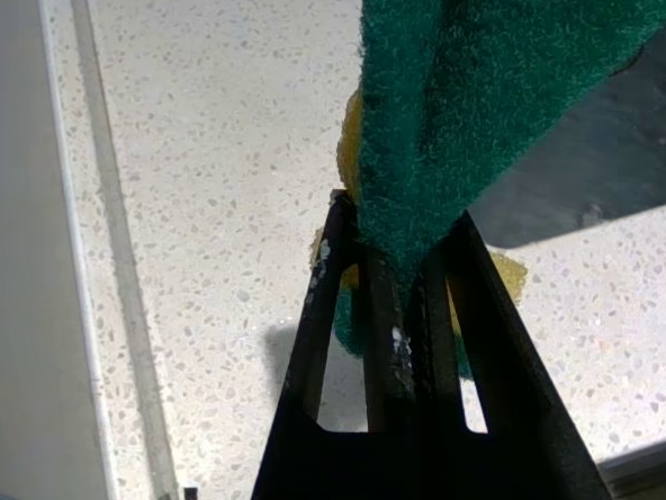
For my depth test, please say which of point (582, 357) and point (218, 17) is the farther object. Tell me briefly. Probably point (218, 17).
For my depth test, please say which of point (638, 189) and point (116, 400) is the farther object. Tell me briefly. Probably point (638, 189).
Using depth, how far is point (218, 17) from point (638, 189) in millimeters? Answer in a sentence. My estimate is 243 millimeters.
